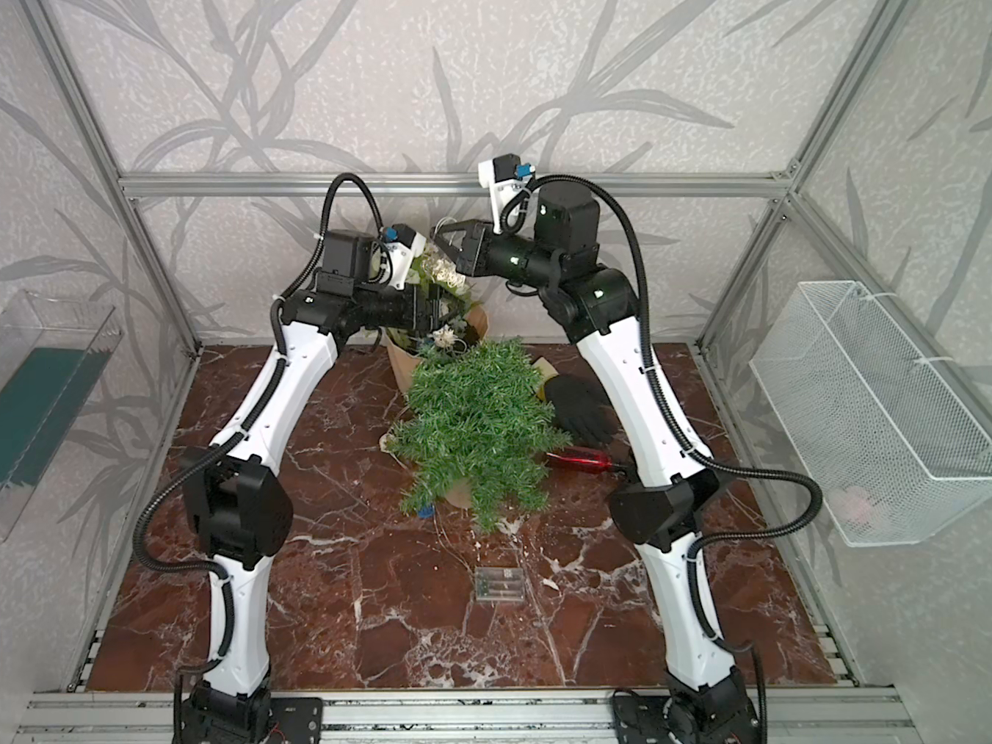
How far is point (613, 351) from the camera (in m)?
0.58
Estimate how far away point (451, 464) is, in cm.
82.2
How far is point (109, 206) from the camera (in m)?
0.97
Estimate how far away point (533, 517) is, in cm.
96.5
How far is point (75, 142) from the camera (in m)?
0.87
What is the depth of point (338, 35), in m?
0.81
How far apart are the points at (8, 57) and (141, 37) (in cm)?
17.5
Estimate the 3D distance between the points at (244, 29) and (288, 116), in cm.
13.2
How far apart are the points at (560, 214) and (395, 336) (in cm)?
48.5
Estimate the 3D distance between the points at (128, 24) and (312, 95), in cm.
26.9
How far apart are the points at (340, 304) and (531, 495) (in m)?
0.44
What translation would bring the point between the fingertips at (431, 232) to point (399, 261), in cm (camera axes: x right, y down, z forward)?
-4.5, 3.1, 3.8
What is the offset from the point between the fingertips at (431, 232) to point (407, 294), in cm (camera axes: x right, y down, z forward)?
-3.3, 8.0, 2.2
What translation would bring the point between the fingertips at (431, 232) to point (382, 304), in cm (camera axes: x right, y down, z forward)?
-6.8, 9.7, 0.7
